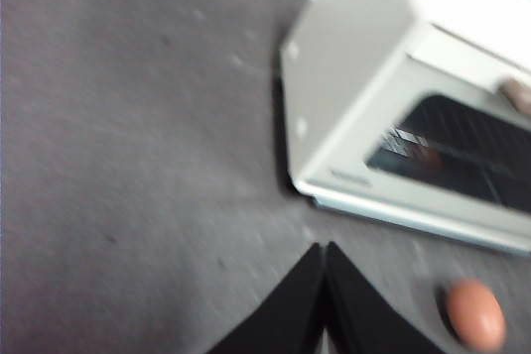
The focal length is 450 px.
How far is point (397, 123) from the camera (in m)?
0.334
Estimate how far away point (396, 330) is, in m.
0.076
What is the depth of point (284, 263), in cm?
34.9
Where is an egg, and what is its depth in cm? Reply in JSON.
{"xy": [474, 314], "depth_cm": 37.6}
